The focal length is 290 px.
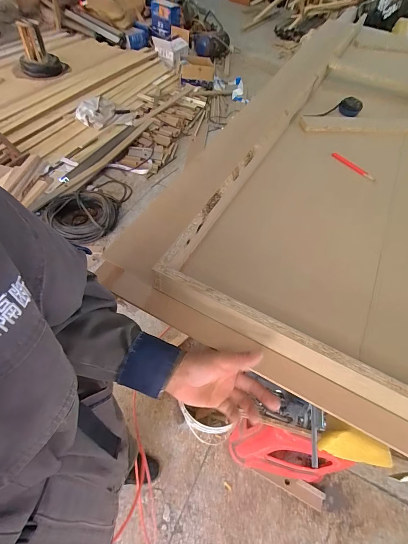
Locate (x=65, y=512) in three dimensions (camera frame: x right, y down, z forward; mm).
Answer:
(-172, 298, 349)

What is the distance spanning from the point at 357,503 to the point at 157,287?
141.3 centimetres

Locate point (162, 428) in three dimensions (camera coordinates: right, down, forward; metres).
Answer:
(-0.193, 0.725, 1.312)

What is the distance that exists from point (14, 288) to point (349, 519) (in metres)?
1.579

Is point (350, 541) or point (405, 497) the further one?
point (405, 497)

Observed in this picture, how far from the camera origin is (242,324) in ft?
1.411

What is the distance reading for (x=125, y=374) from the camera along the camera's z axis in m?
0.399

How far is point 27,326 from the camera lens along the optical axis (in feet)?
0.669

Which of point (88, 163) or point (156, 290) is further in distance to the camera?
point (88, 163)

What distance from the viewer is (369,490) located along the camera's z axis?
124.4 cm

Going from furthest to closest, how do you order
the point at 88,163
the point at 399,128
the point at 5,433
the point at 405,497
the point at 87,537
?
the point at 88,163 → the point at 405,497 → the point at 399,128 → the point at 87,537 → the point at 5,433

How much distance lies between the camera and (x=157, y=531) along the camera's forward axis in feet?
3.608

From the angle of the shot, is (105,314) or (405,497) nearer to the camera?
(105,314)

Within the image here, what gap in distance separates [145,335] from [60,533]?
255 millimetres

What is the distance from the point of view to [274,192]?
0.869 metres

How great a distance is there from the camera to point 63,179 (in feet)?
7.379

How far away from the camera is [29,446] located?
0.209 metres

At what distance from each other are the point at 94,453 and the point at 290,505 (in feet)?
3.833

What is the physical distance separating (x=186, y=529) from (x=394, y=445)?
1.130 m

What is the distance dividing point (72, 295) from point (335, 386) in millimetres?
375

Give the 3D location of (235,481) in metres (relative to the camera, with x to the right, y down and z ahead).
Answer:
(0.134, 0.890, 1.206)

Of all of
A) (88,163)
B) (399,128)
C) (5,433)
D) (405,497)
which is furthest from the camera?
(88,163)

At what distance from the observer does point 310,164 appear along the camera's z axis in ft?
2.697
